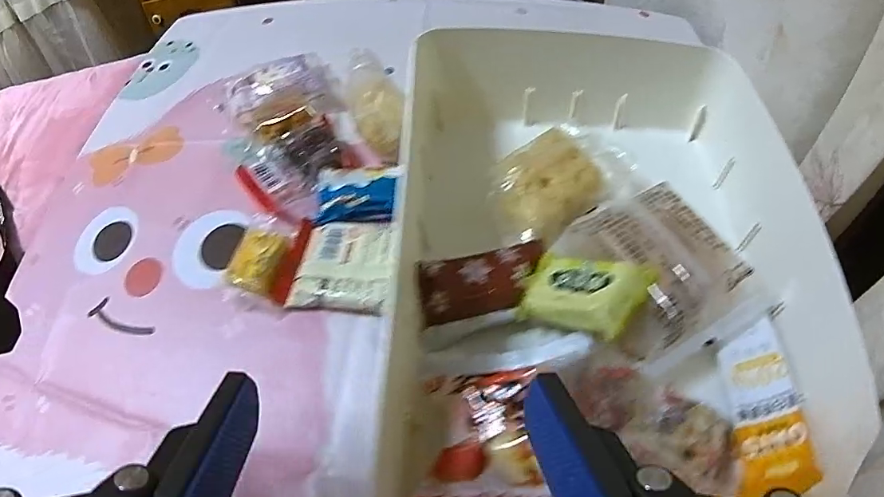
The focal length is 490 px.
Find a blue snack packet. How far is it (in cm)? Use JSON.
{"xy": [360, 194], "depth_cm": 32.9}
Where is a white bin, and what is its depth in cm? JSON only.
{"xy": [684, 111], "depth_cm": 33.6}
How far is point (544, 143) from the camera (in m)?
0.32
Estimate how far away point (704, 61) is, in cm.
29.6
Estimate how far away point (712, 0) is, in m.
0.42
